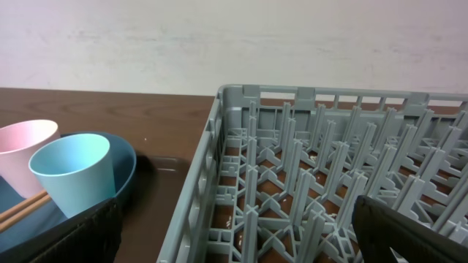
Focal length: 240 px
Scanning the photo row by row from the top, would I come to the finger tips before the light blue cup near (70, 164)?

No

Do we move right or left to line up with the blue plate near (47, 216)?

Left

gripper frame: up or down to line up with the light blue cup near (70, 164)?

Down

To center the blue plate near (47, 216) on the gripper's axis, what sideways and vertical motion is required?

22.2 cm left, 14.1 cm down

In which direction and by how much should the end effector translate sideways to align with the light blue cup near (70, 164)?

19.5 cm left

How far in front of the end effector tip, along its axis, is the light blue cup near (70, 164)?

Roughly 16.7 cm

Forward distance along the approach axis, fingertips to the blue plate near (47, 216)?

Roughly 14.1 cm

